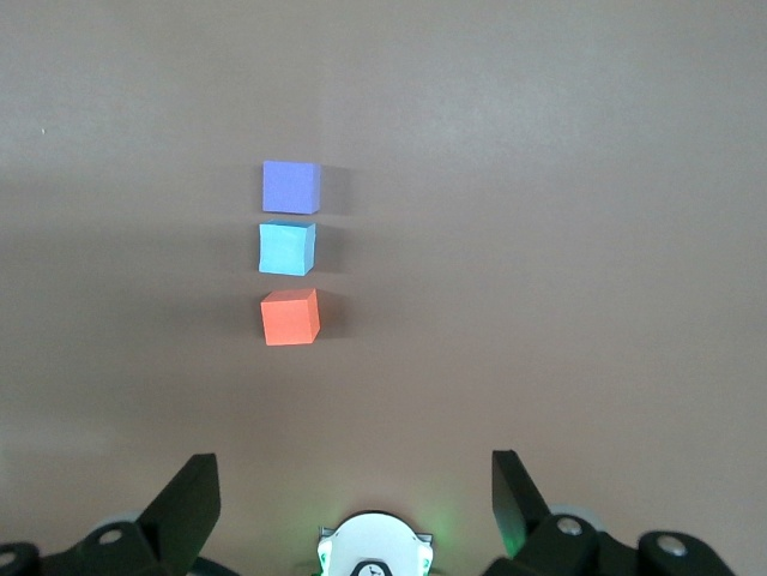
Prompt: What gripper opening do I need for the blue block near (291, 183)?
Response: 6.8 centimeters or so.

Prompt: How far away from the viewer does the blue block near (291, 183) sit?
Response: Around 56.1 centimeters.

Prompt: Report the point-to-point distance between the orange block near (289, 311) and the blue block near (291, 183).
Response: I'd say 16.3 centimeters.

